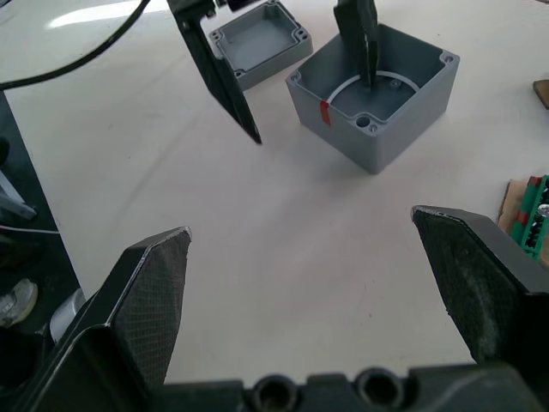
point column 141, row 308 camera depth = 7.0 centimetres
direct distance point column 124, row 134–point column 154, row 299 = 23.8 centimetres
depth of point column 133, row 188 = 25.0 centimetres
range to point column 111, row 140 = 27.9 centimetres
further back: point column 332, row 289 or point column 154, row 299 = Point column 332, row 289
